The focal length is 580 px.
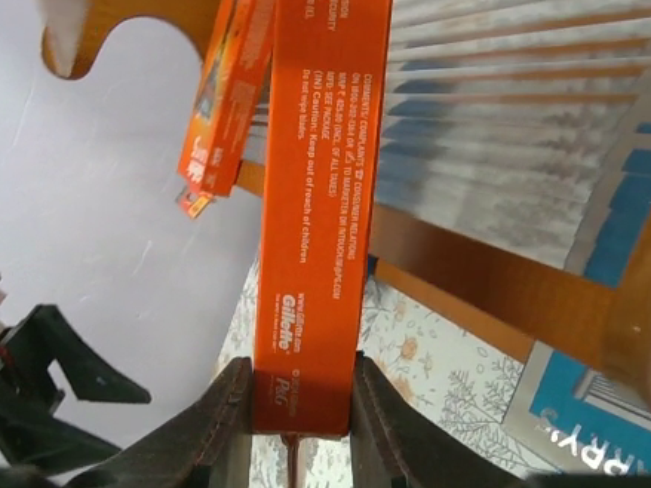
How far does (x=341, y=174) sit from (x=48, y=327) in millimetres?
445

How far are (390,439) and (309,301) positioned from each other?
1.78 inches

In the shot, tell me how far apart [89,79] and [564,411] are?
664 millimetres

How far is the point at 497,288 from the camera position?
176 mm

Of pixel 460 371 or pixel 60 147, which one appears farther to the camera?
pixel 60 147

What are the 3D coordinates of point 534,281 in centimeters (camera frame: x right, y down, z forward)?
(5.8, 1.1, 16.4)

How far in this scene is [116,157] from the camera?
75.9 centimetres

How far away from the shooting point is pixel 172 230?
819 millimetres

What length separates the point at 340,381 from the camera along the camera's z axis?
13.0cm

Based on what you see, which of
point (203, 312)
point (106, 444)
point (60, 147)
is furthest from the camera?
point (203, 312)

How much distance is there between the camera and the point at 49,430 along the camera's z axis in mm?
438

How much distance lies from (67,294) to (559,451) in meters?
0.720

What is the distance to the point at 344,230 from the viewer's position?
0.127 m

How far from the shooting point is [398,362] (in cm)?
47.6

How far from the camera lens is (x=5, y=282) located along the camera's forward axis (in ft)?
2.503

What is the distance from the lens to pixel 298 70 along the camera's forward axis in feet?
0.405

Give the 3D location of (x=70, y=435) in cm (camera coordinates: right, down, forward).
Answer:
(-20.3, 15.2, 44.4)

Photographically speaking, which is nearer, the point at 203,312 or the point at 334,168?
the point at 334,168

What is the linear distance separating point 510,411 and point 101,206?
0.643m

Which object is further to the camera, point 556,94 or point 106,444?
point 106,444

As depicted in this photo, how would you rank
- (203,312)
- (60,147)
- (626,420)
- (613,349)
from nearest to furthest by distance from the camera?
(613,349) → (626,420) → (60,147) → (203,312)

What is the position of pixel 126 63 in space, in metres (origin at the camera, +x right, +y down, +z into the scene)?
(-0.243, -0.220, 0.724)

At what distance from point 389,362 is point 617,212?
26.2cm
